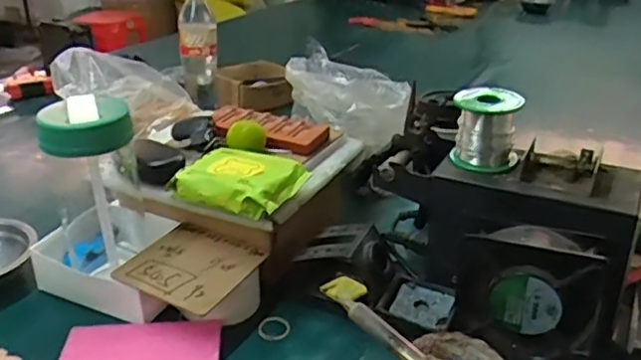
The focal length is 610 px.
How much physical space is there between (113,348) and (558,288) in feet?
1.327

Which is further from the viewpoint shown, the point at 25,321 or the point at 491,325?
the point at 25,321

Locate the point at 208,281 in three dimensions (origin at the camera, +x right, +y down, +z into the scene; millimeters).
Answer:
(-108, 98, 587)

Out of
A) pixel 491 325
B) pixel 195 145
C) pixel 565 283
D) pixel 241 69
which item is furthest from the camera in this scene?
pixel 241 69

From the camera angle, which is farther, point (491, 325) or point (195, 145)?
point (195, 145)

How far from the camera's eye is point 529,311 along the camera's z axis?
21.17 inches

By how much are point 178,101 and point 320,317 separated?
0.458 metres

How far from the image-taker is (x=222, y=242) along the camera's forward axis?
651 millimetres

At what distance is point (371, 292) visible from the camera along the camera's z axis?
61.3cm

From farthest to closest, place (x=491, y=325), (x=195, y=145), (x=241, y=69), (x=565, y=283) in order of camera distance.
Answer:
(x=241, y=69) > (x=195, y=145) > (x=491, y=325) > (x=565, y=283)

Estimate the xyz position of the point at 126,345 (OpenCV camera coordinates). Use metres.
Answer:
(-0.181, 0.155, 0.570)

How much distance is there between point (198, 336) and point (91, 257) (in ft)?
0.625

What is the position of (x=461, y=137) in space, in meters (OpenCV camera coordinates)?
(0.145, -0.044, 0.628)

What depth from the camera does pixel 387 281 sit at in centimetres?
60.4

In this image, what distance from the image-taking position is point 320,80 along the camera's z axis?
0.842 meters

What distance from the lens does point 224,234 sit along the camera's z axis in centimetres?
66.2

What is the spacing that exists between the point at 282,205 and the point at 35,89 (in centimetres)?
87.5

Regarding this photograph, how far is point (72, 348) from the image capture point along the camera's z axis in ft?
1.839

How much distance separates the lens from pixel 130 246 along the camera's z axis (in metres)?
0.713

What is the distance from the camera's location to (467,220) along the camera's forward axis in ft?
1.867

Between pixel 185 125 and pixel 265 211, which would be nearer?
pixel 265 211

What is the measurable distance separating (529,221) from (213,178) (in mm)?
307

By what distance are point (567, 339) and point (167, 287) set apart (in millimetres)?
371
